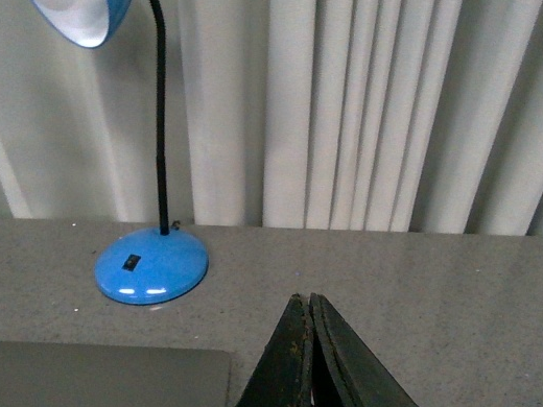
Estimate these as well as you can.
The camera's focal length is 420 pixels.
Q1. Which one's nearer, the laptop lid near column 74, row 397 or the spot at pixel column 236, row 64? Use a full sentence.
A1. Between the laptop lid near column 74, row 397 and the spot at pixel column 236, row 64, the one that comes first in depth is the laptop lid near column 74, row 397.

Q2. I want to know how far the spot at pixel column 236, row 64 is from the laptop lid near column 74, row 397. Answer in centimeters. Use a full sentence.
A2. A string stretched from the spot at pixel column 236, row 64 to the laptop lid near column 74, row 397 would measure 38.9 centimeters.

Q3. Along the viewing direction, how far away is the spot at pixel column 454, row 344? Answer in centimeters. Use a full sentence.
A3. The camera is separated from the spot at pixel column 454, row 344 by 42.9 centimeters.

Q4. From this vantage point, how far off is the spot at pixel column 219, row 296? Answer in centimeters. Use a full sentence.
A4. From where the picture was taken, the spot at pixel column 219, row 296 is about 48.2 centimeters away.

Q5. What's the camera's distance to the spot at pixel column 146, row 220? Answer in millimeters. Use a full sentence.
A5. The distance between the lens and the spot at pixel column 146, row 220 is 623 millimeters.

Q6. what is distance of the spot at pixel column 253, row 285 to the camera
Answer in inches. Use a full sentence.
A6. Measured from the camera, the spot at pixel column 253, row 285 is 19.7 inches away.

